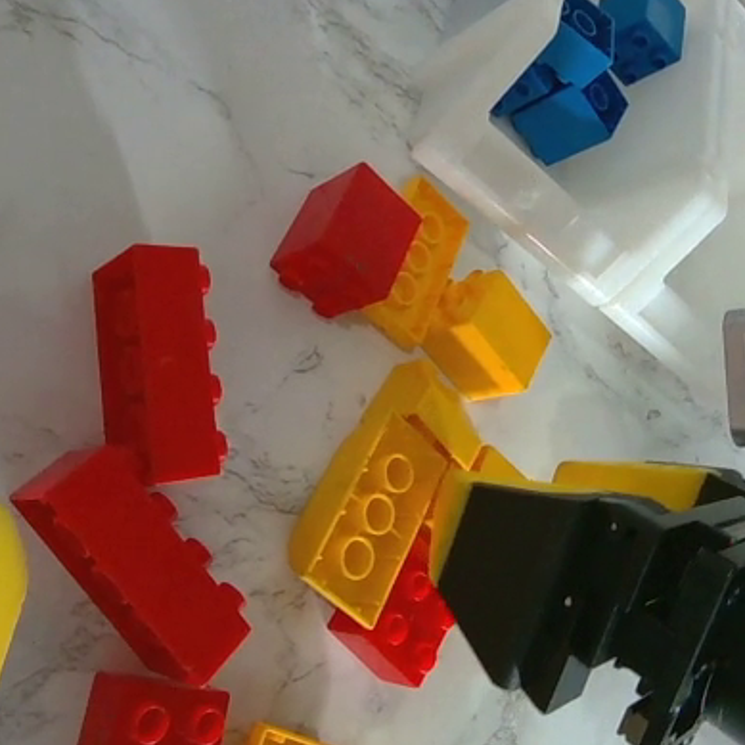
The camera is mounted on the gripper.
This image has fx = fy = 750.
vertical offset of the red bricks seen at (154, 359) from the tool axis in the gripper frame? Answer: Go 0.034 m down.
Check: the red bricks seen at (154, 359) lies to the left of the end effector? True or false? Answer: True.
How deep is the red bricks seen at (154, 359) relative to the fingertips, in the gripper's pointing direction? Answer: About 0.095 m, forward only.
